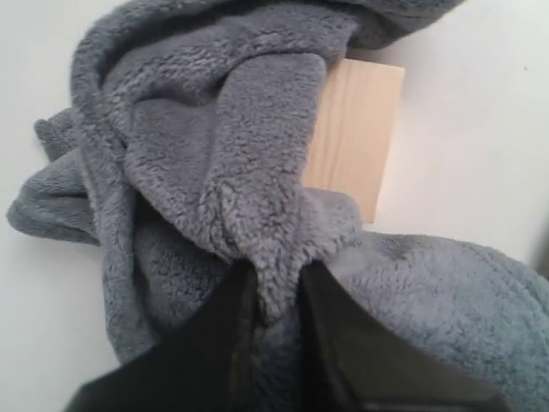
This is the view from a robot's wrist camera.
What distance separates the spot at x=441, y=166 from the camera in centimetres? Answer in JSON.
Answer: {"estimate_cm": 28.2}
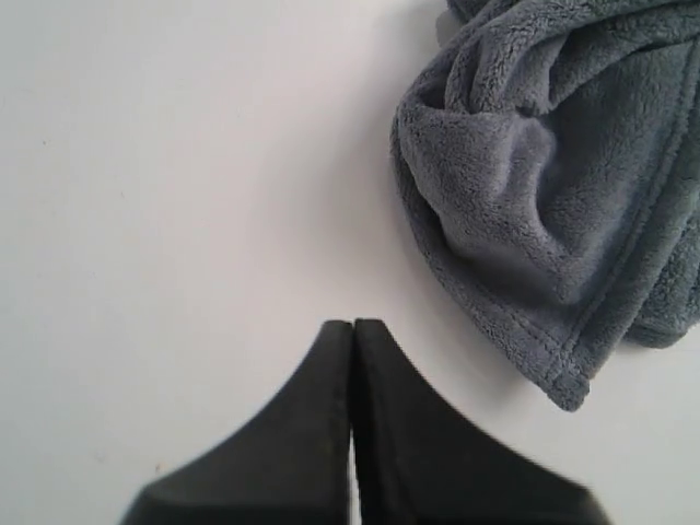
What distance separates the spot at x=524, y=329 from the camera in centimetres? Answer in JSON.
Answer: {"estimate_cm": 28.8}
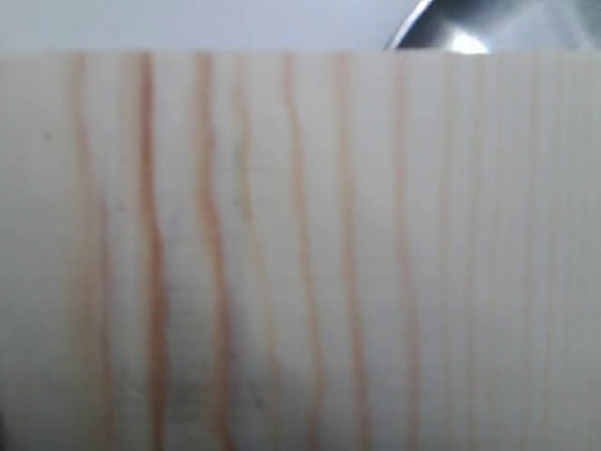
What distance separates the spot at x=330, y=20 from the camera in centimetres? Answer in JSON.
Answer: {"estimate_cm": 19.1}
